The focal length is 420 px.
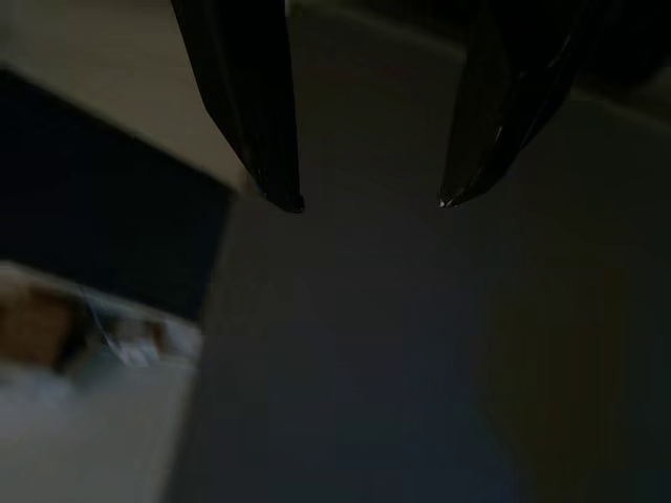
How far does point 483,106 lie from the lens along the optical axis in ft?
0.274

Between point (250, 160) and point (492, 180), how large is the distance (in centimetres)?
5.2

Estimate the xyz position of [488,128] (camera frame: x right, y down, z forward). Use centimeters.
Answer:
(3.0, -2.5, 8.2)

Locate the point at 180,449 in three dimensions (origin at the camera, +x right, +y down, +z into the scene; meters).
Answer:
(-0.099, 0.123, 0.268)

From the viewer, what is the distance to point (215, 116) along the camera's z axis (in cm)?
7.9

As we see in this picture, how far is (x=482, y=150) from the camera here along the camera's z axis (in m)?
0.086

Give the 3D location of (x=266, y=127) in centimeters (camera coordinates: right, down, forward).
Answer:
(-1.3, -2.4, 7.8)

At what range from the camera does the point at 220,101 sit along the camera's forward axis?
2.90 inches

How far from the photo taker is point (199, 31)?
65 millimetres

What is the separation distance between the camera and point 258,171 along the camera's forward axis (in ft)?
0.292

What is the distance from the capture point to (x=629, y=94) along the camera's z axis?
0.848 metres

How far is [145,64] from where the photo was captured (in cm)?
86.0

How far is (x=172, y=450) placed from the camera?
0.266 m
